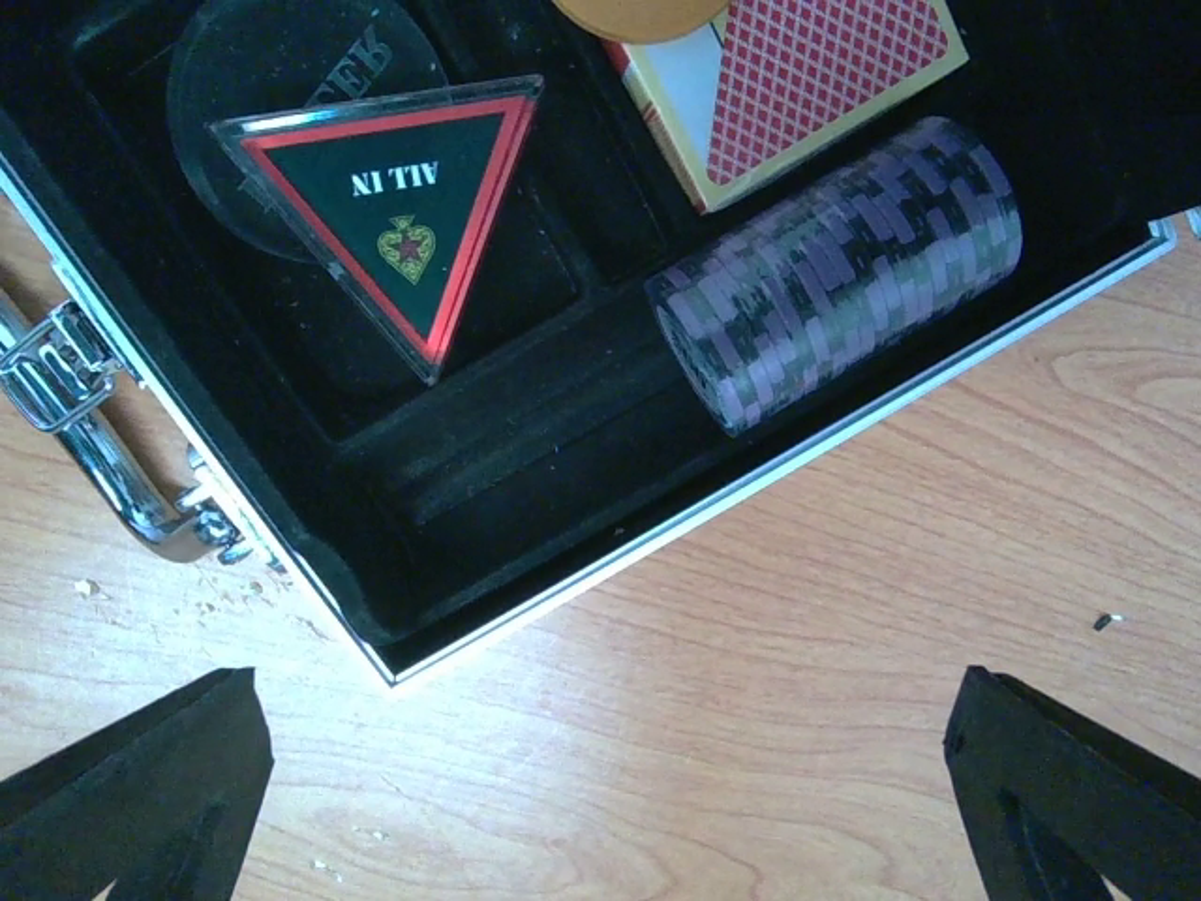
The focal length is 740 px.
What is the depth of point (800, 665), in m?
0.215
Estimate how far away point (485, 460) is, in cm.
18.8
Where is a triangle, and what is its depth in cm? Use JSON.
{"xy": [389, 186], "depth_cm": 15.9}
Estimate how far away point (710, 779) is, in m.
0.220
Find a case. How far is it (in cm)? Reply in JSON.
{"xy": [453, 507], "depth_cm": 19.1}
